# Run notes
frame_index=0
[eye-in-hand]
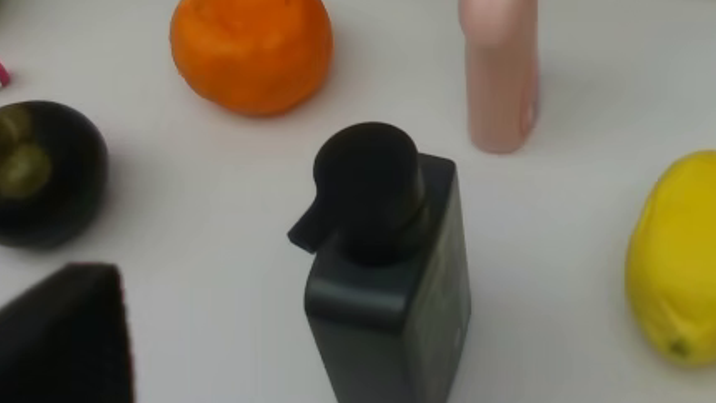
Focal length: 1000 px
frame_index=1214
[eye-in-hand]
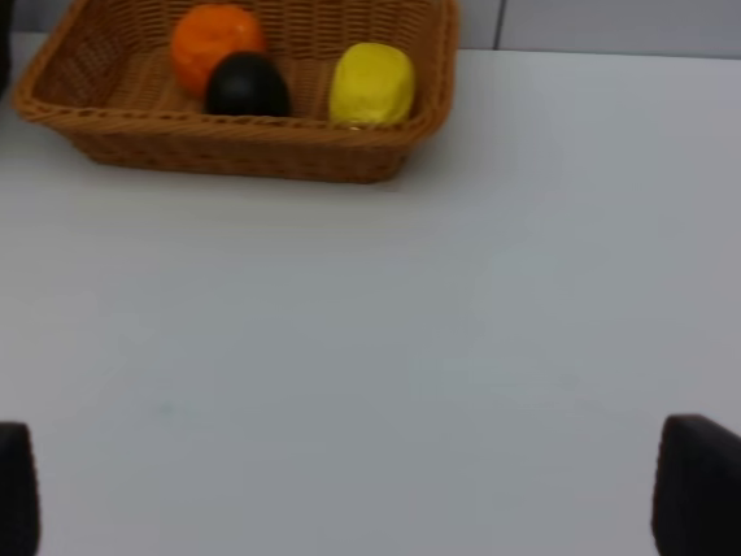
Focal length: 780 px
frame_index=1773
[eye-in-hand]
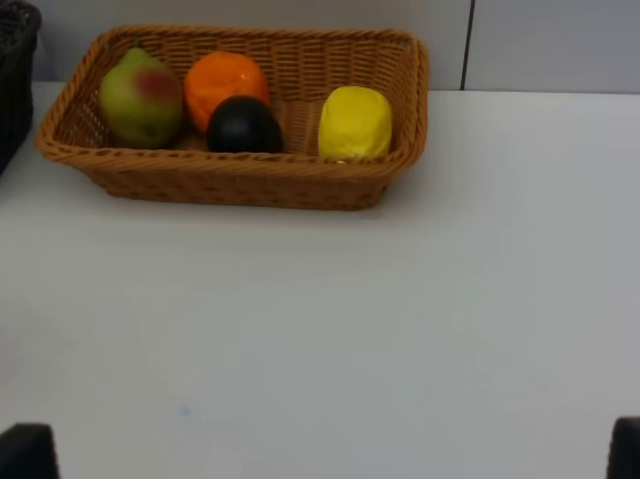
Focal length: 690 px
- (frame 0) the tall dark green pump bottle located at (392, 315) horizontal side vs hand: Left.
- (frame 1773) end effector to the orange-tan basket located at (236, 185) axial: 41.3 centimetres.
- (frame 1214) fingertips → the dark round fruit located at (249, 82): 42.7 centimetres.
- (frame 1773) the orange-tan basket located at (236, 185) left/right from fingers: Left by 6.2 centimetres.
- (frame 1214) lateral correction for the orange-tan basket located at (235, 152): Left.
